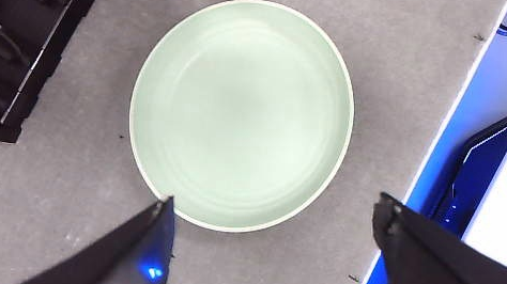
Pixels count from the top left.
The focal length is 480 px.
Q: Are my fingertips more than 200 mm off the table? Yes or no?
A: yes
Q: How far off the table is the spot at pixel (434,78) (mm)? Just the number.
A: 0
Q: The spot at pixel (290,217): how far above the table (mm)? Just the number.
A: 19
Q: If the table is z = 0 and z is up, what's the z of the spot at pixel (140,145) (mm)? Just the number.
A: 22
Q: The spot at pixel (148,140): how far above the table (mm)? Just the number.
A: 17
